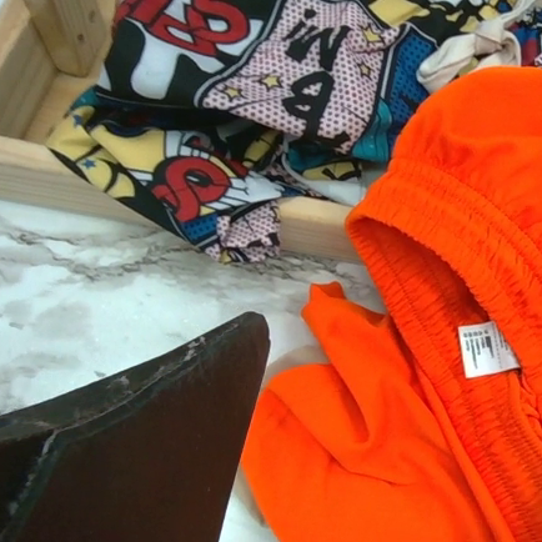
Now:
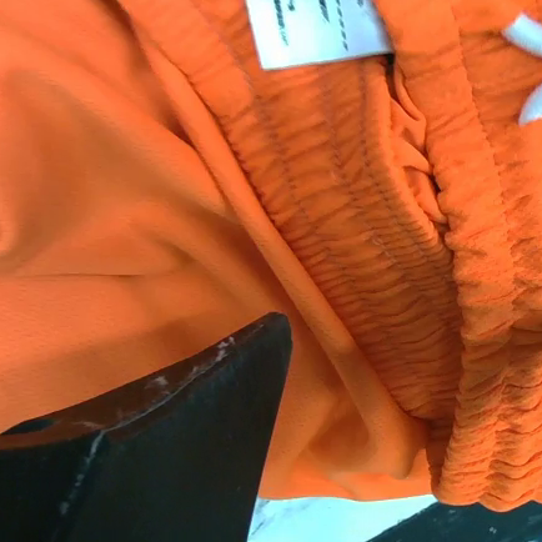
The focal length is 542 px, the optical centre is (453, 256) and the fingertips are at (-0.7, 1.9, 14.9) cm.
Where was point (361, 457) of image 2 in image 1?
out of view
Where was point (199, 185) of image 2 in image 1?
[441, 434]
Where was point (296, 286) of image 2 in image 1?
[477, 487]
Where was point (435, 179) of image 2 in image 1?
[541, 420]
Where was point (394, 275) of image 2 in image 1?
[525, 474]
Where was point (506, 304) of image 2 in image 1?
out of view
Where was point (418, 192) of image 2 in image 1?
[534, 426]
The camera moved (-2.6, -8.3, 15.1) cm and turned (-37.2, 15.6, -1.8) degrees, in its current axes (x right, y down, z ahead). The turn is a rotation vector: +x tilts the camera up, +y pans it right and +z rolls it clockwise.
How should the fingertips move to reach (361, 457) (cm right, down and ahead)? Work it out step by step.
Match in image 1: out of view, so can't triangulate
Depth by eye ≈ 17.4 cm
Right of the camera = (x - centre x) * depth / focal length = (361 - 453) * 17.4 / 542 = -3.0 cm
Down from the camera = (y - centre y) * depth / focal length = (457 - 256) * 17.4 / 542 = 6.5 cm
Offset = (right, down, depth) - fingertips = (-3.0, 6.5, 17.4) - (-0.7, 1.9, 14.9) = (-2.3, 4.6, 2.5) cm
Would the fingertips close on that exact spot? no
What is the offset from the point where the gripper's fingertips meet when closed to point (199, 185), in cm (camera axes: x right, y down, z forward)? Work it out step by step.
Match in image 1: (441, 434)
Lens distortion: small
Without the rotation = (441, 434) rotated by (37.2, -15.6, 1.8) degrees = (283, 63)
Shift in y = 63 - 185 = -122 px
Pixels from centre = 63 - 256 = -193 px
Depth = (focal length * move down - pixels from centre * move ahead) / shift = (542 * (-8.3) - (-193) * 15.1) / (-122) = (-4498.6 - (-2914.3)) / (-122) = -1584.3 / (-122) = 13.0 cm
Right of the camera = (x - centre x) * depth / focal length = (199 - 453) * 13.0 / 542 = -6.1 cm
Down from the camera = (y - centre y) * depth / focal length = (185 - 256) * 13.0 / 542 = -1.7 cm
Offset = (right, down, depth) - fingertips = (-6.1, -1.7, 13.0) - (-0.7, 1.9, 14.9) = (-5.4, -3.6, -1.9) cm
Would the fingertips close on that exact spot? no
